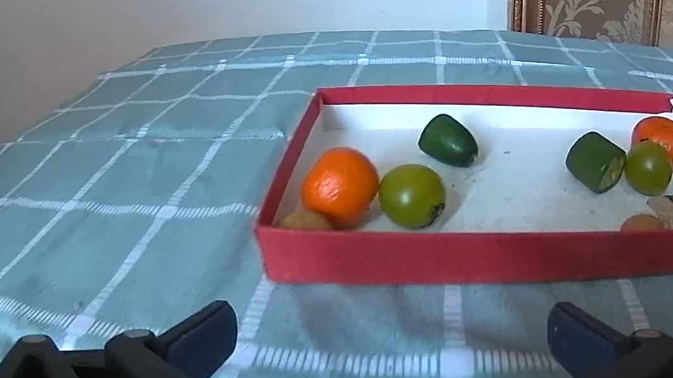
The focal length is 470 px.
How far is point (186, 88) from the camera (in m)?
0.493
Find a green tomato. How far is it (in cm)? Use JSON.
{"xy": [650, 168], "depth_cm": 27.1}
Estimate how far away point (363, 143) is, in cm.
34.8
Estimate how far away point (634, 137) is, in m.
0.309
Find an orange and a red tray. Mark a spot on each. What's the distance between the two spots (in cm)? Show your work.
Orange: at (340, 185), depth ≈ 23.8 cm
Red tray: at (540, 214), depth ≈ 26.8 cm
Difference in the image plane ≈ 11.5 cm
Depth difference = 26.8 − 23.8 = 3.0 cm
Distance = √(difference in the image plane² + depth difference²) = √(11.5² + 3.0²) = 11.9 cm
